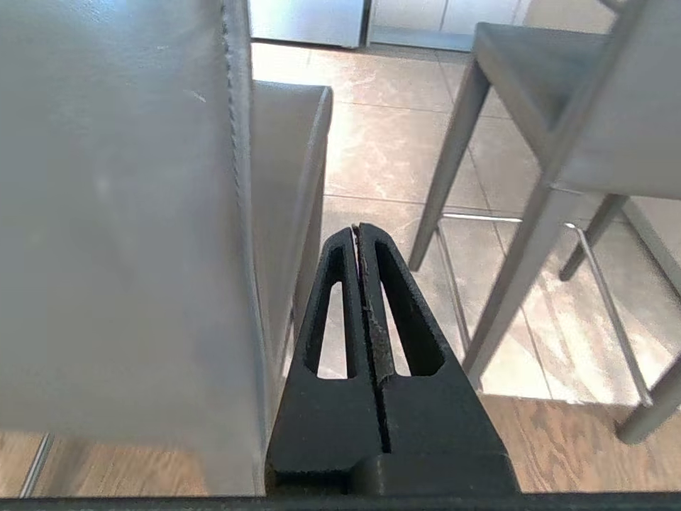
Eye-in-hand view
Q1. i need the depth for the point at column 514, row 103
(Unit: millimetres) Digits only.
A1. 627

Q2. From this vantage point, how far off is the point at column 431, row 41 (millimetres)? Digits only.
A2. 2230

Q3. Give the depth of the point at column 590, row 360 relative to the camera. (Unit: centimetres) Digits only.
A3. 102.5

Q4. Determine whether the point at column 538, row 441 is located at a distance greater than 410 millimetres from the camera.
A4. Yes.

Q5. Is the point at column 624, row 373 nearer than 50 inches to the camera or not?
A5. Yes.

